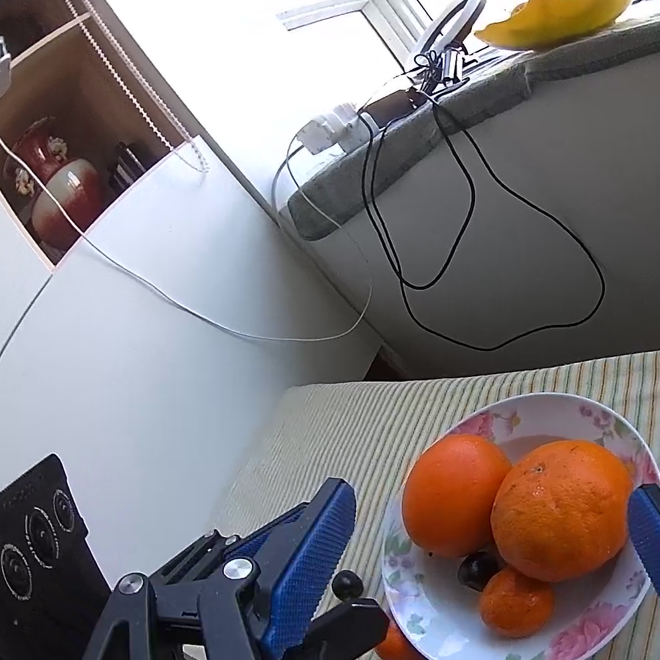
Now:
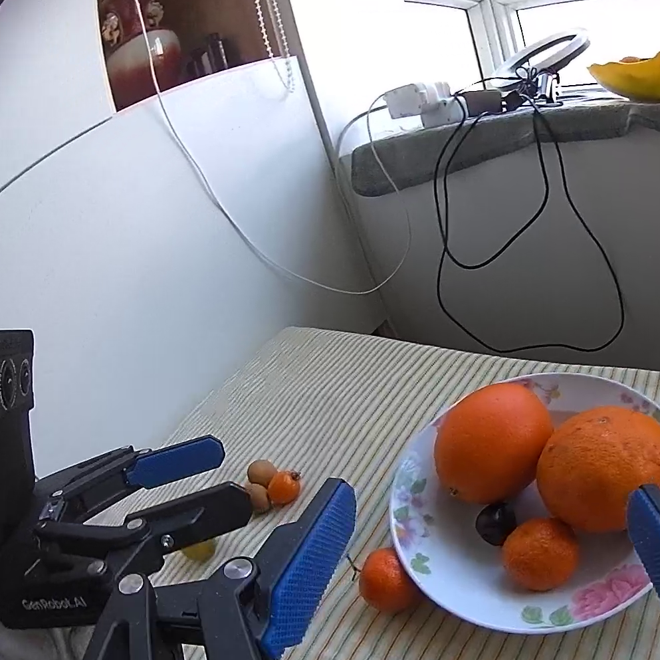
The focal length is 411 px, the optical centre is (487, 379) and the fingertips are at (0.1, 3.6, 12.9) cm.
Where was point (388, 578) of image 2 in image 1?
[390, 643]
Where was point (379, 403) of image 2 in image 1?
[373, 453]
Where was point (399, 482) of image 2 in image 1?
[387, 548]
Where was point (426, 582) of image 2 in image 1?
[421, 642]
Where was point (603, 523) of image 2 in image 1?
[557, 574]
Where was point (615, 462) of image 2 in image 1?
[548, 524]
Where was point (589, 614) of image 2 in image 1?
out of view
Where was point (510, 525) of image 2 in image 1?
[488, 575]
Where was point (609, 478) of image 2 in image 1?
[544, 541]
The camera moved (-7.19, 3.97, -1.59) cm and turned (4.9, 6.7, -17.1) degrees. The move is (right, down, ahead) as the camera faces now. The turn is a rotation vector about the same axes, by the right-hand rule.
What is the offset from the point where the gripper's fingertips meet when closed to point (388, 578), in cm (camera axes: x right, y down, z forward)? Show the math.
Match in image 1: (390, 643)
Lens distortion: too large to triangulate
Depth by eye ≈ 19.5 cm
Right of the camera ≈ -5.3 cm
Down from the camera ≈ 10.6 cm
From the fingertips = (right, down, depth) − fingertips = (-5.3, 10.6, 19.5) − (0.1, 3.6, 12.9) = (-5.4, 7.0, 6.6) cm
Between the fingers? no
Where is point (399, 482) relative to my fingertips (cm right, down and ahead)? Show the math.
Match in image 1: (387, 548)
Lens distortion: too large to triangulate
Depth by eye ≈ 24.4 cm
Right of the camera ≈ -5.4 cm
Down from the camera ≈ 6.3 cm
From the fingertips = (right, down, depth) − fingertips = (-5.4, 6.3, 24.4) − (0.1, 3.6, 12.9) = (-5.5, 2.7, 11.5) cm
Between the fingers? no
